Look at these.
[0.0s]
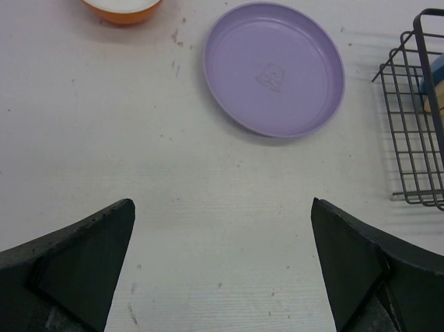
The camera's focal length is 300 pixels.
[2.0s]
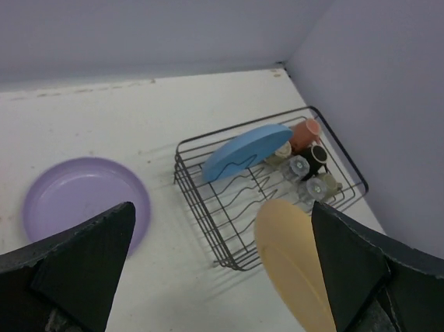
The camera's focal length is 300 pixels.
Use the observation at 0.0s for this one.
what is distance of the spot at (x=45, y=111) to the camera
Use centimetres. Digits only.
35.7
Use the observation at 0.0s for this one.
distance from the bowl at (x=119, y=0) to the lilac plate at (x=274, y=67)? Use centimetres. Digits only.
22.3
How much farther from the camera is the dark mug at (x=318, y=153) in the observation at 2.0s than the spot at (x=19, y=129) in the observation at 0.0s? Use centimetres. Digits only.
33.8
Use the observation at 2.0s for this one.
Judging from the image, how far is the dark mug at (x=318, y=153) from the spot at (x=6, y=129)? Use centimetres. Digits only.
61.9
